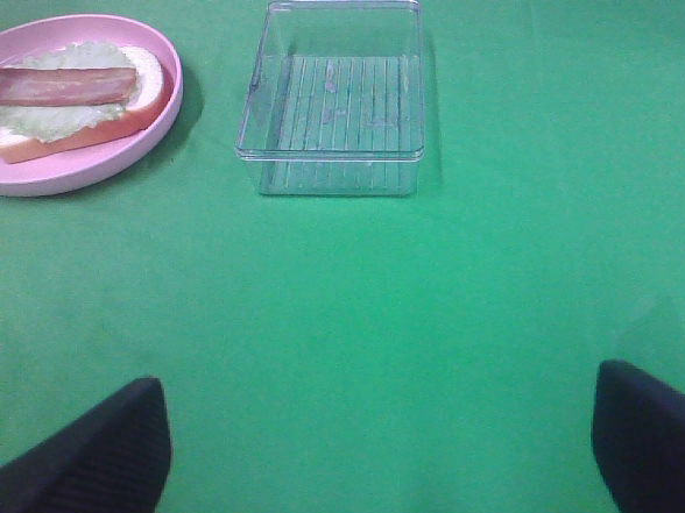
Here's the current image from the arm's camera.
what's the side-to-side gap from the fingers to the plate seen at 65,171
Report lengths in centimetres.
Probably 21.5 centimetres to the left.

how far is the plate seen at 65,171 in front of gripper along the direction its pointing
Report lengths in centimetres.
Approx. 32.2 centimetres.

